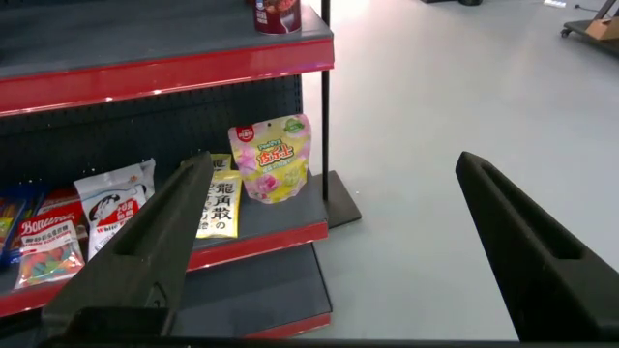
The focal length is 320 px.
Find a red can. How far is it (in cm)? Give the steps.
Position in the image: (274, 25)
Edges: (254, 16), (300, 16)
Apparent size = 300 − 254 = 46 px
True size ≈ 5.9 cm
Distance = focal length × true size / apparent size = 320 × 5.9 / 46 = 41.0 cm
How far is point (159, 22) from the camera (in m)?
0.475
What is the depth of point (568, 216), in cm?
141.4
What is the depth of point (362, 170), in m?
1.579
